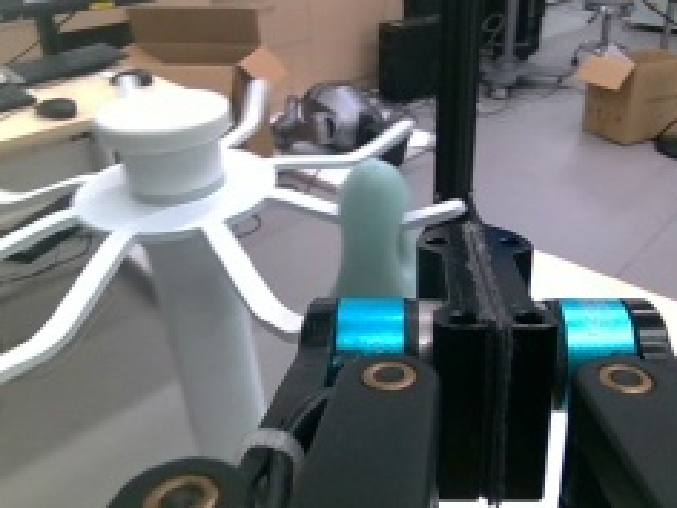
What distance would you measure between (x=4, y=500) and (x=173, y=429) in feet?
1.14

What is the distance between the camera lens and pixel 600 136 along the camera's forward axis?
9.814ft

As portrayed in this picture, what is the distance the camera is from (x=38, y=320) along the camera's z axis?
6.249ft

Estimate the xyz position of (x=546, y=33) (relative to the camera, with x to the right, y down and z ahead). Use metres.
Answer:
(1.592, -1.691, 4.583)

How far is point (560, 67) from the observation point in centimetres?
381.6

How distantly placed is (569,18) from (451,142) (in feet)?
12.89

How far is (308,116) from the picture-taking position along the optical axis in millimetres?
2782

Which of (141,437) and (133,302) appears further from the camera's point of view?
(133,302)

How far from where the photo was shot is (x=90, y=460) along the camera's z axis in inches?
56.71

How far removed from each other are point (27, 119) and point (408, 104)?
2.35 meters

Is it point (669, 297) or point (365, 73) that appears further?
point (365, 73)

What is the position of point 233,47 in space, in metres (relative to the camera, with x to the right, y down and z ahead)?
(-0.403, -0.813, 2.493)

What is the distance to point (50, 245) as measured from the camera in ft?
7.47

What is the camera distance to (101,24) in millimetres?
2418

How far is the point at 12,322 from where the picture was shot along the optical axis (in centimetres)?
190.2

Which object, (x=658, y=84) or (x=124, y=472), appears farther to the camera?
(x=658, y=84)

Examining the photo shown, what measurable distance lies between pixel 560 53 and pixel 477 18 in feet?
10.10
